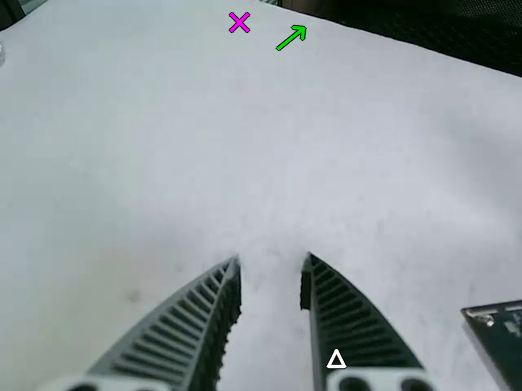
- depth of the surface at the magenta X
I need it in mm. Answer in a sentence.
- I'd estimate 425 mm.
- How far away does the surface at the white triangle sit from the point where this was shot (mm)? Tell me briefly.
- About 84 mm from the camera.
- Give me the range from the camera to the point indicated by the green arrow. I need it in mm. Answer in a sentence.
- I'd estimate 421 mm.
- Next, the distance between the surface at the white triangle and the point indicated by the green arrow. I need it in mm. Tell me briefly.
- Roughly 407 mm.
